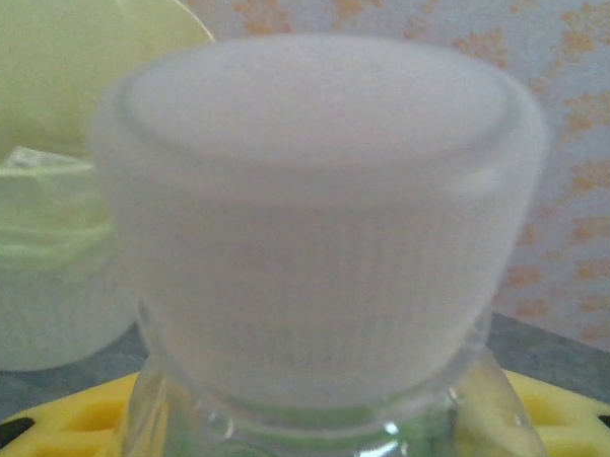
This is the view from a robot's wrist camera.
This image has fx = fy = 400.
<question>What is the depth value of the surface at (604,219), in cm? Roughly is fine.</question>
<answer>52 cm.</answer>
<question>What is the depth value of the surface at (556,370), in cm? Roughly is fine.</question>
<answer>66 cm.</answer>
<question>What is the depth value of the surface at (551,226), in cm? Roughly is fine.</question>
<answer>54 cm.</answer>
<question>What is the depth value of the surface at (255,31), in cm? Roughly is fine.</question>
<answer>41 cm.</answer>
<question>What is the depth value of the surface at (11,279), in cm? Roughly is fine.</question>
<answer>24 cm.</answer>
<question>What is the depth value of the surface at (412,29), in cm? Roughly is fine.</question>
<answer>39 cm.</answer>
